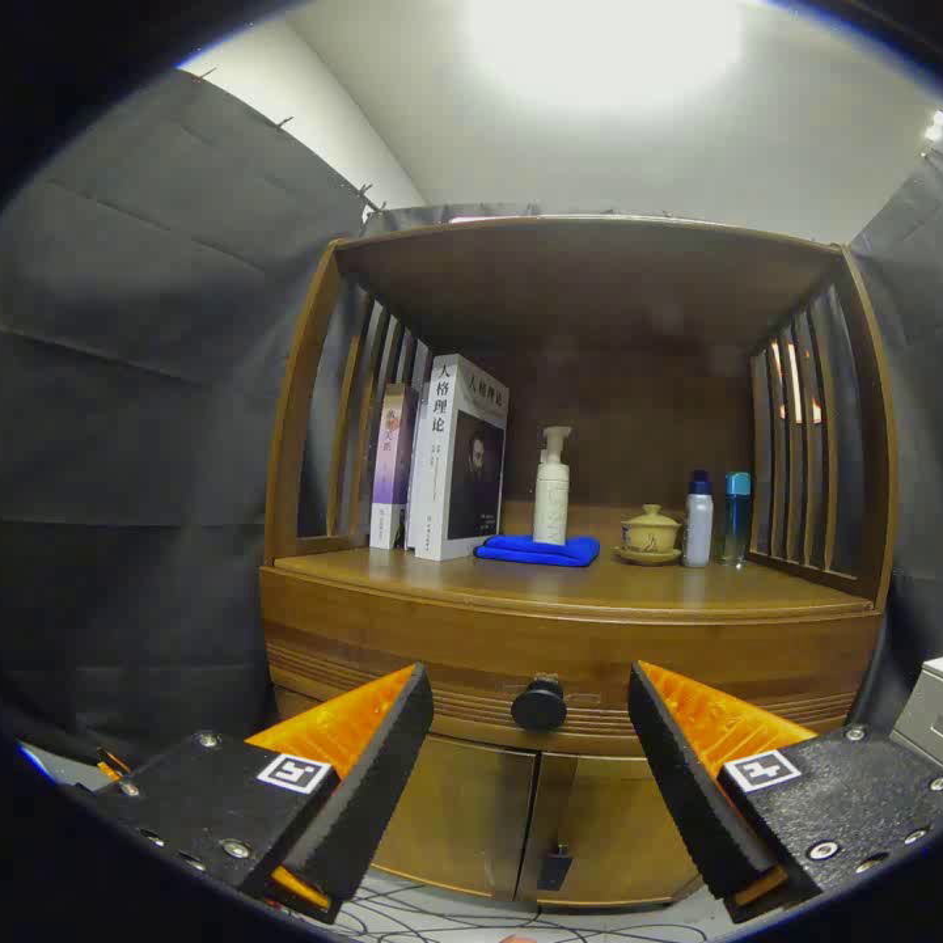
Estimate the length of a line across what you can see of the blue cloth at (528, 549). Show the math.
Actual size ≈ 14.9 cm
Opposite edges: (476, 549), (599, 551)
Apparent size = sqrt((599 - 476)^2 + (551 - 549)^2) = 123 px
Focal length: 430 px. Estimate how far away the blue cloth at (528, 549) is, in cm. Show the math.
Distance = focal length * actual size / apparent size = 430 * 14.9 / 123 = 52.1 cm
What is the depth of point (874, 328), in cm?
25.5
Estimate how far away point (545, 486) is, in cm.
55.7
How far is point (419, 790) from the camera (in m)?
0.276
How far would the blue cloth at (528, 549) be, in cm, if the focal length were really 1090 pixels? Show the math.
Distance = focal length * actual size / apparent size = 1090 * 14.9 / 123 = 132.0 cm
